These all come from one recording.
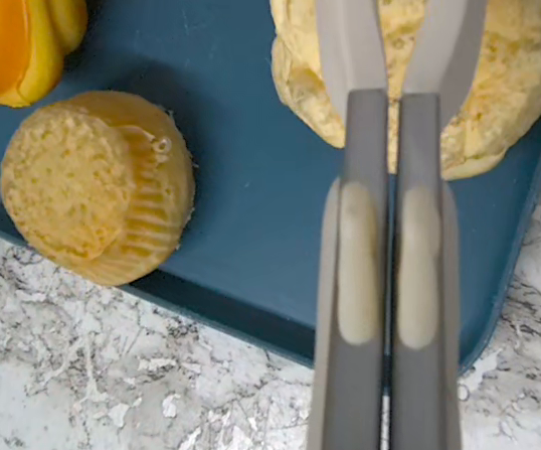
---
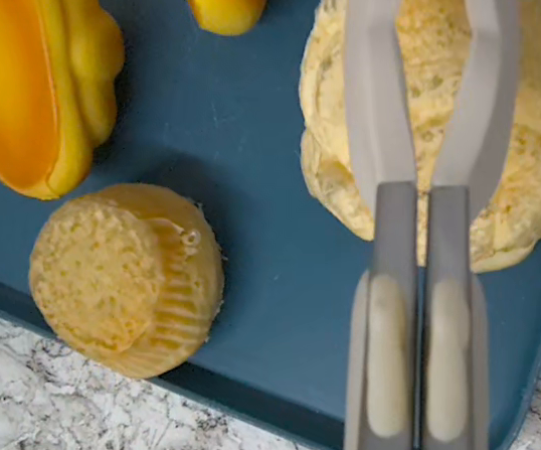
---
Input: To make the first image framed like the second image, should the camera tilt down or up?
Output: Up.
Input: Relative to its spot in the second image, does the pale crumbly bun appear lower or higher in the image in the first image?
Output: Higher.
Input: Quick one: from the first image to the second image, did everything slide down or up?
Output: Down.
